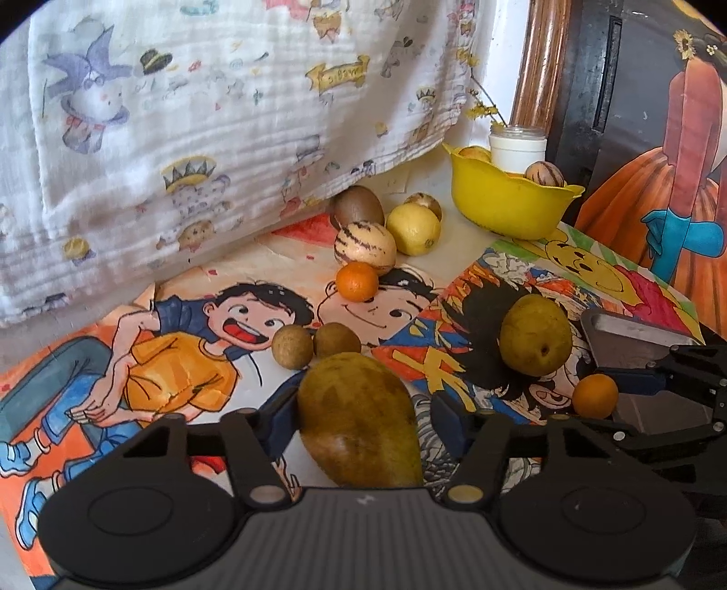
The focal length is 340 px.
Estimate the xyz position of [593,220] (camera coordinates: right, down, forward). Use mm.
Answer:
(543, -226, 651)

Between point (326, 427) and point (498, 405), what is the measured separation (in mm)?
126

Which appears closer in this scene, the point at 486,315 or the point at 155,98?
the point at 155,98

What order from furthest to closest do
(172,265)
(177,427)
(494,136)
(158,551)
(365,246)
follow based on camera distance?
1. (494,136)
2. (365,246)
3. (172,265)
4. (177,427)
5. (158,551)

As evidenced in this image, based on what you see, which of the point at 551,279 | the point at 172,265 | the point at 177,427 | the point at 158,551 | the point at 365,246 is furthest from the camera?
the point at 551,279

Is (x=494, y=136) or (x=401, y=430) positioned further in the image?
(x=494, y=136)

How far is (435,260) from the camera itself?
342 millimetres

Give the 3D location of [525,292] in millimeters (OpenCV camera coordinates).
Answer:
(164, -23, 320)

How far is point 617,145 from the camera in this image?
52.8 cm

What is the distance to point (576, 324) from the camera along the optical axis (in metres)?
0.286

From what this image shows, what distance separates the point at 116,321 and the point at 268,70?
0.196 metres

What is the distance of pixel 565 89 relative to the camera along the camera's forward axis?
0.538m

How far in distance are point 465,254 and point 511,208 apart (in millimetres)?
98

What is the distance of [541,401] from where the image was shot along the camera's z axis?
0.202m

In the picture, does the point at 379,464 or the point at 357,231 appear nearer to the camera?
the point at 379,464

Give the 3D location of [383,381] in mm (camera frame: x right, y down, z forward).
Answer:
(6, 25, 124)

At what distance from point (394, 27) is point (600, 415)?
1.151ft

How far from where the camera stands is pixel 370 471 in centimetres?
10.9

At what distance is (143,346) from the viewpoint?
18.1 cm

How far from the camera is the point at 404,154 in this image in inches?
14.29

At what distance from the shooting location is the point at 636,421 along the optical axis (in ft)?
0.617

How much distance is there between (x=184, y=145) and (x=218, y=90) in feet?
0.124

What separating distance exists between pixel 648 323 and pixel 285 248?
1.286ft
